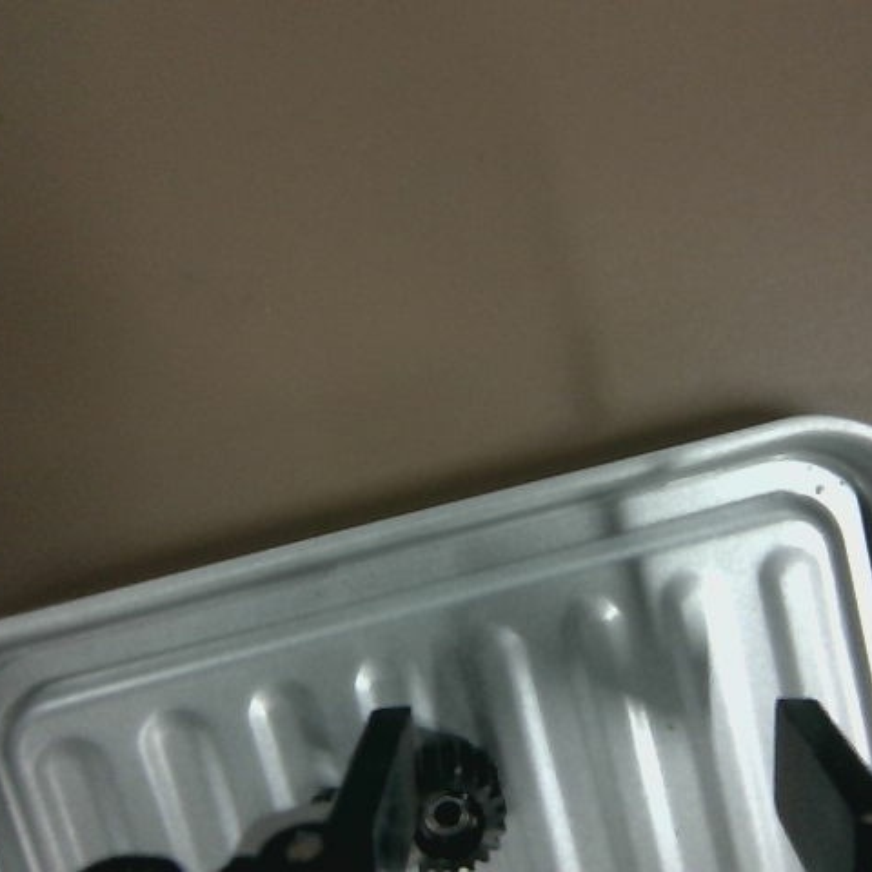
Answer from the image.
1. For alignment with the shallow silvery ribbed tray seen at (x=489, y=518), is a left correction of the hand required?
Yep
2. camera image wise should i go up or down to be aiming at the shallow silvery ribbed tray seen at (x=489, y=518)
Up
